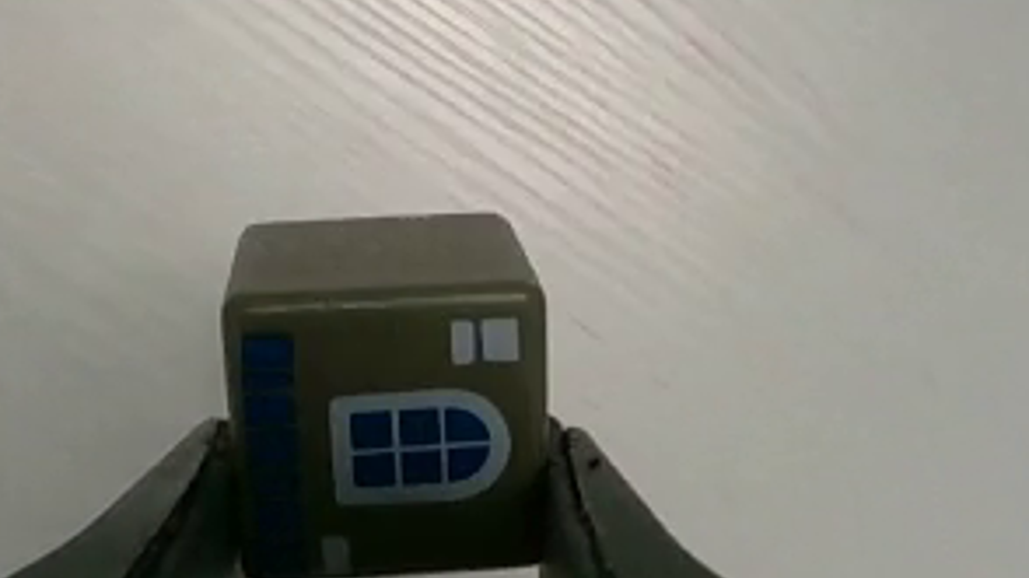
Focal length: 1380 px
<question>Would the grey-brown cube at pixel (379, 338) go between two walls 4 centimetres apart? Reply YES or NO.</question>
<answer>YES</answer>
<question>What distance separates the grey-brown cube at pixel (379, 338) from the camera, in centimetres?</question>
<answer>12.4 centimetres</answer>
